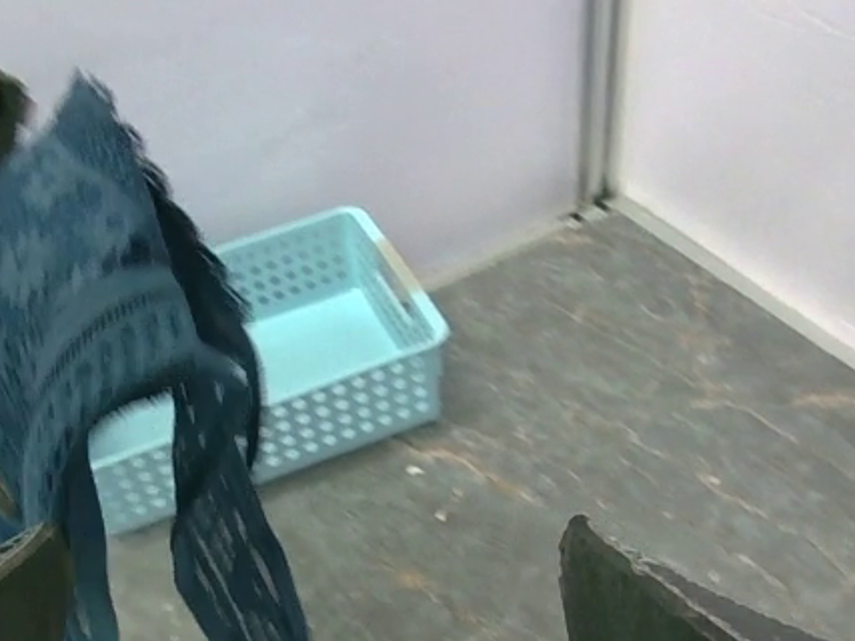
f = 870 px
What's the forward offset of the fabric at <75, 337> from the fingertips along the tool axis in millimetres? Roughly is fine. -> 35
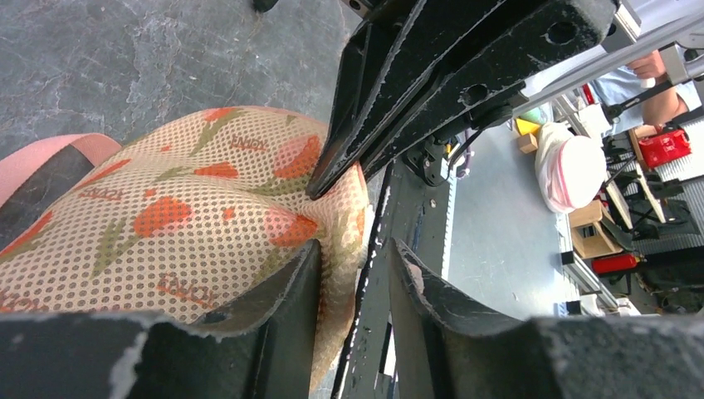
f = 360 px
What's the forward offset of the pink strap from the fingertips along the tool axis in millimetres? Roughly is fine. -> 68
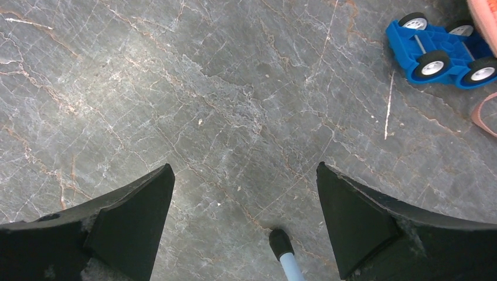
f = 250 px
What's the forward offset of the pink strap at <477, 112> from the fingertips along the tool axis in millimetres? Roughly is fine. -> 95
